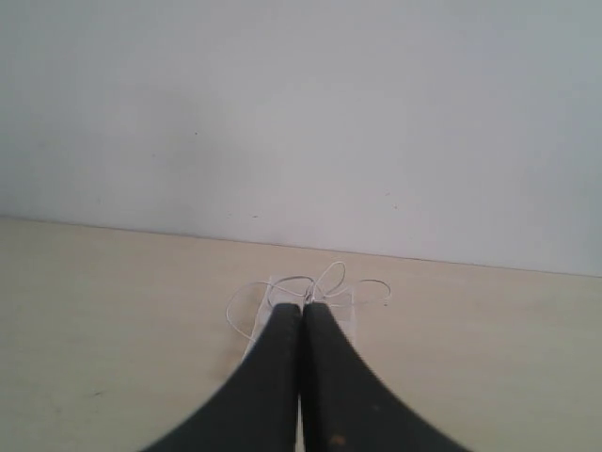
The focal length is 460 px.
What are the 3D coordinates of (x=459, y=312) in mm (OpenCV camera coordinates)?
(197, 128, 575)

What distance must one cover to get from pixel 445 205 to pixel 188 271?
0.37m

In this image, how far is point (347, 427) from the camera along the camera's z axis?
0.217ft

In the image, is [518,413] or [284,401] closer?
[284,401]

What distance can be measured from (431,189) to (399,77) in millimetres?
163

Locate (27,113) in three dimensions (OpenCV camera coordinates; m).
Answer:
(-0.398, -0.139, 0.685)

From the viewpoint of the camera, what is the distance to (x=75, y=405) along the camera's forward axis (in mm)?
398

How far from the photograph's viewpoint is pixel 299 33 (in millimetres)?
587

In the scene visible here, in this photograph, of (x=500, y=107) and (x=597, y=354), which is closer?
(x=597, y=354)

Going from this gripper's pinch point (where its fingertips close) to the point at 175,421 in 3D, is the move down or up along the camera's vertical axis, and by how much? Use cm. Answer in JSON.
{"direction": "down", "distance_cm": 14.5}

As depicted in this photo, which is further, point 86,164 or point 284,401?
point 86,164

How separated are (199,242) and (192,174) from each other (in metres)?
0.10

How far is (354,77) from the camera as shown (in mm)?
601

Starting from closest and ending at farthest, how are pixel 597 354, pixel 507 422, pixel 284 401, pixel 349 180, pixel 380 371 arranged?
1. pixel 284 401
2. pixel 507 422
3. pixel 380 371
4. pixel 597 354
5. pixel 349 180

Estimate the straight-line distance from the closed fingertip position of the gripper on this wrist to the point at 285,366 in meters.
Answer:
0.04

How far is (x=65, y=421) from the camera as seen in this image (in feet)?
1.25

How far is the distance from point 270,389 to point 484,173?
61.8 centimetres

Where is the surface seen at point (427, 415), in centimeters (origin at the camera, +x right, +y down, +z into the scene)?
(11.2, 18.2, 41.1)

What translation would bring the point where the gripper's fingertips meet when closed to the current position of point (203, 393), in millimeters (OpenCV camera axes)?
(-86, 134, 300)

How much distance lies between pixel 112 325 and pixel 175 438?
19.33 inches

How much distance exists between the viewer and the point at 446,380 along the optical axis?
1.491ft

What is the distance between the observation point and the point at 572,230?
2.145ft

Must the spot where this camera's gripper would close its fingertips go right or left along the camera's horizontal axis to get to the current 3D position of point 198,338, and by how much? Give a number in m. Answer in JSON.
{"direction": "left", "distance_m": 0.107}

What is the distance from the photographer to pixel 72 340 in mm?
478

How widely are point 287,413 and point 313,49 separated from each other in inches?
22.50

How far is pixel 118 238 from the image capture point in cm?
70.9

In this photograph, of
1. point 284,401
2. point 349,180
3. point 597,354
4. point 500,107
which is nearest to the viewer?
point 284,401
